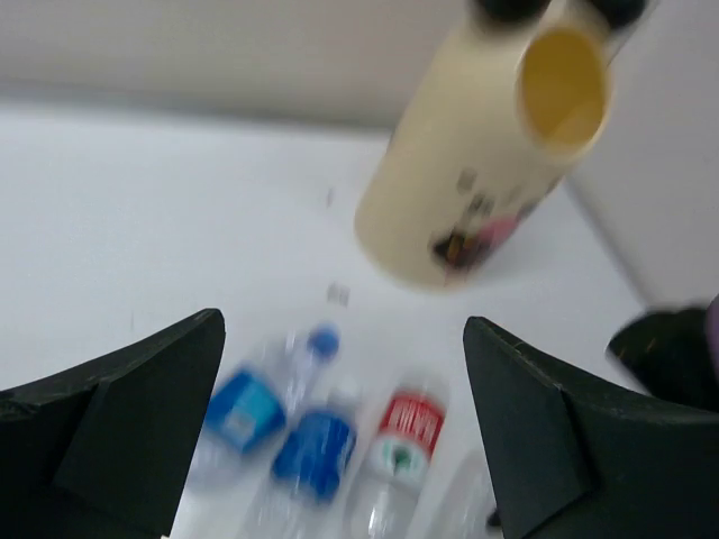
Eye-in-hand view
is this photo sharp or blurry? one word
blurry
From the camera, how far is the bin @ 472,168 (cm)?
45.3
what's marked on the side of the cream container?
a small colorful picture with dark marks
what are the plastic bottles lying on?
a white surface
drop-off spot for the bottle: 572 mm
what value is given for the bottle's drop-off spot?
572 mm
